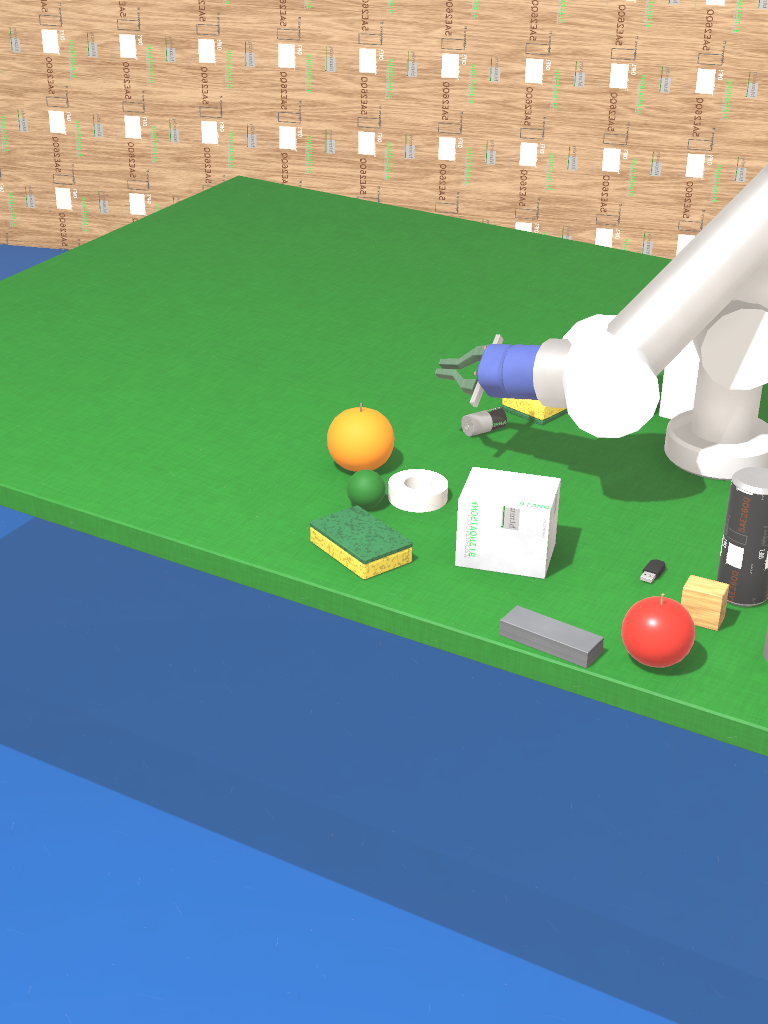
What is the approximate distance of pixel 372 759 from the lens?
7.905 feet

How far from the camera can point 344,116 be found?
4.101 meters

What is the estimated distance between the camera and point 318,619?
275.7 centimetres

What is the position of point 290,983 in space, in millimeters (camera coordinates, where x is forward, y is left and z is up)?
(2000, 122, -616)

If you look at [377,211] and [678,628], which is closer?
[678,628]

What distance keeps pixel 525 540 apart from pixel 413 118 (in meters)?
2.741

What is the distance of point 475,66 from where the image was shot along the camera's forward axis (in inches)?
156.61

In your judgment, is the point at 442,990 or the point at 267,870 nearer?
the point at 442,990

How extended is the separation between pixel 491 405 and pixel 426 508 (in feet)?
0.960

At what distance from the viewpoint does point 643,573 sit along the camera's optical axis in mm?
1568

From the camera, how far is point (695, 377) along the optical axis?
186.1 cm

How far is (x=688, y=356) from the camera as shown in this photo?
6.086 ft

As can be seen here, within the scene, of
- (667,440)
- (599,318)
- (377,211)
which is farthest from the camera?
(377,211)

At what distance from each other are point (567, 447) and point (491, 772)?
73.9cm

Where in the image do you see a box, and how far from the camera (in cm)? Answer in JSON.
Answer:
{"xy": [507, 522], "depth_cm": 154.6}

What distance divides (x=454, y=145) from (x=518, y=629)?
2846mm

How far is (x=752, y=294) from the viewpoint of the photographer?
1.683 meters

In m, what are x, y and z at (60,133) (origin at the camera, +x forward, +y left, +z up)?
(4.264, 0.901, 1.054)

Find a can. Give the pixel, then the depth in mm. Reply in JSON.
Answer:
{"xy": [746, 538], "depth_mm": 1489}
